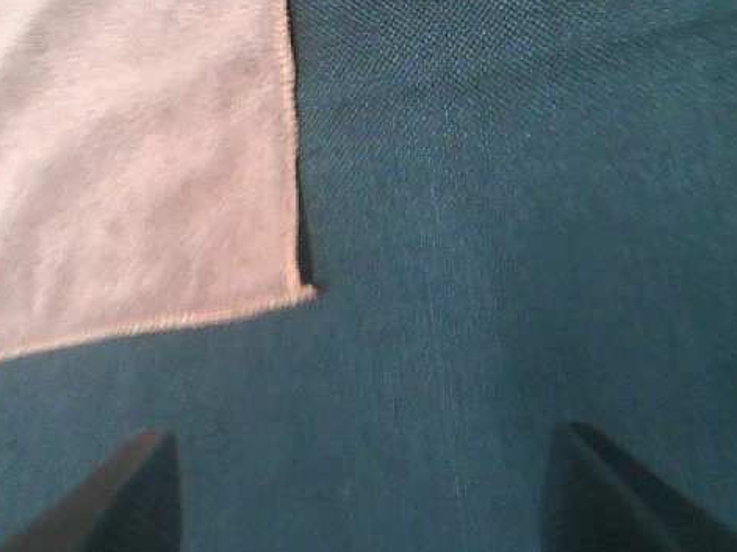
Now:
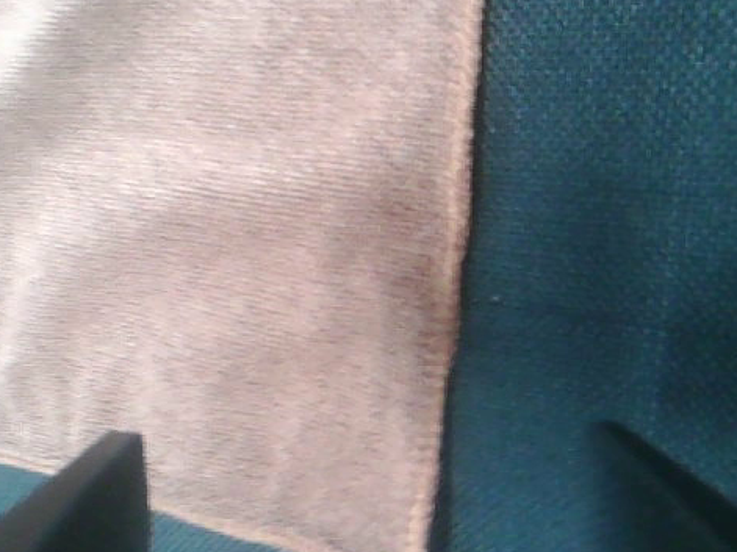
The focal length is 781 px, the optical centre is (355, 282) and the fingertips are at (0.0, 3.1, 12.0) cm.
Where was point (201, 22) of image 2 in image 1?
[125, 7]
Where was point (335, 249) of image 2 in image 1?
[218, 102]
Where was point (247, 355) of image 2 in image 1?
[167, 194]
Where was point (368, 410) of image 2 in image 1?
[251, 197]
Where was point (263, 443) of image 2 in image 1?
[183, 250]
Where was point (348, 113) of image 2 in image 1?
[218, 28]
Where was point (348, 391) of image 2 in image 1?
[237, 190]
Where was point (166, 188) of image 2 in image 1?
[107, 102]
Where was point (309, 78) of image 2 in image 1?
[193, 18]
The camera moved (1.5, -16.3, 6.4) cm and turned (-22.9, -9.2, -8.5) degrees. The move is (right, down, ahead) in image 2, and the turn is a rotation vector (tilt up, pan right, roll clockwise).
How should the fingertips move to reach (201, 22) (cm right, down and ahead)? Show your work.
Match in image 1: (125, 7)
Lens distortion: small
Without the rotation = (125, 7) rotated by (22.9, 9.2, 8.5) degrees = (293, -441)
Disparity in y = -441 - 22 = -463 px
Pixels from centre = -441 - 282 = -723 px
Depth = (focal length * move down - pixels from centre * move ahead) / disparity = (781 * (-16.3) - (-723) * 6.4) / (-463) = (-12730.3 - (-4627.2)) / (-463) = -8103.1 / (-463) = 17.5 cm
Right of the camera = (x - centre x) * depth / focal length = (201 - 355) * 17.5 / 781 = -3.5 cm
Down from the camera = (y - centre y) * depth / focal length = (22 - 282) * 17.5 / 781 = -5.8 cm
Offset = (right, down, depth) - fingertips = (-3.5, -5.8, 17.5) - (0.0, 3.1, 12.0) = (-3.5, -8.9, 5.5) cm
Between the fingers? no
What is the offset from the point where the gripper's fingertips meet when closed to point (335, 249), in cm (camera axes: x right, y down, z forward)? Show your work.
Match in image 1: (218, 102)
Lens distortion: small
Without the rotation = (218, 102) rotated by (22.9, 9.2, 8.5) degrees = (391, -290)
Disparity in y = -290 - 249 = -539 px
Pixels from centre = -290 - 282 = -572 px
Depth = (focal length * move down - pixels from centre * move ahead) / disparity = (781 * (-16.3) - (-572) * 6.4) / (-539) = (-12730.3 - (-3660.8)) / (-539) = -9069.5 / (-539) = 16.8 cm
Right of the camera = (x - centre x) * depth / focal length = (335 - 355) * 16.8 / 781 = -0.4 cm
Down from the camera = (y - centre y) * depth / focal length = (249 - 282) * 16.8 / 781 = -0.7 cm
Offset = (right, down, depth) - fingertips = (-0.4, -0.7, 16.8) - (0.0, 3.1, 12.0) = (-0.4, -3.8, 4.8) cm
Between the fingers? no
